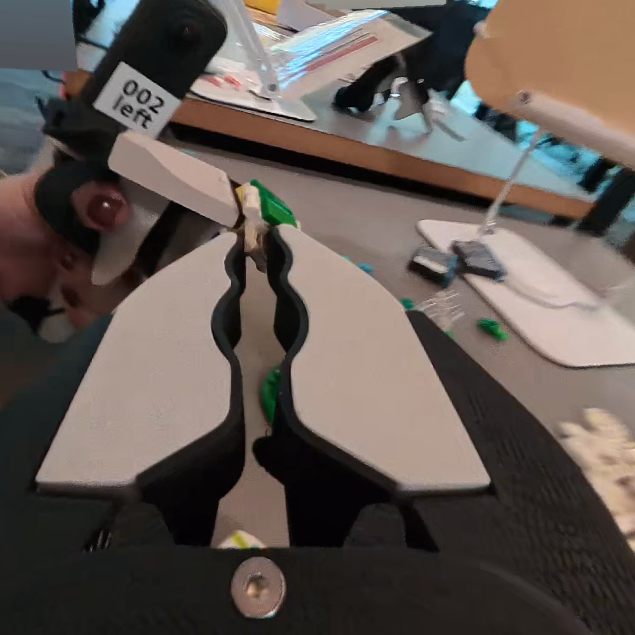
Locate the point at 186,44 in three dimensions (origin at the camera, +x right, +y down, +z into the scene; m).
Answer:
(-0.068, -0.143, 0.221)

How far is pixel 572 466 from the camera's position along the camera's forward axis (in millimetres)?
74

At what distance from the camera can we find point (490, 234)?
21.68 inches

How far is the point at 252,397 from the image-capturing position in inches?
10.73

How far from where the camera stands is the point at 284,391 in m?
0.079

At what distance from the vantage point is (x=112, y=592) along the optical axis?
0.167ft

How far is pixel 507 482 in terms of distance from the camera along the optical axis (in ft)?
0.232

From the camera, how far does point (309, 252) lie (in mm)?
113

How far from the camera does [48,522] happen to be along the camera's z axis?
5.9cm

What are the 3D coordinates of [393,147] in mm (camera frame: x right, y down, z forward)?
(96, -225, 597)

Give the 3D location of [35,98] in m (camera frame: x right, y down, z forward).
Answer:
(-1.396, -1.092, 2.044)

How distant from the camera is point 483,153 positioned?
74.8cm

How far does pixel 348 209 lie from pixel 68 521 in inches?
19.27
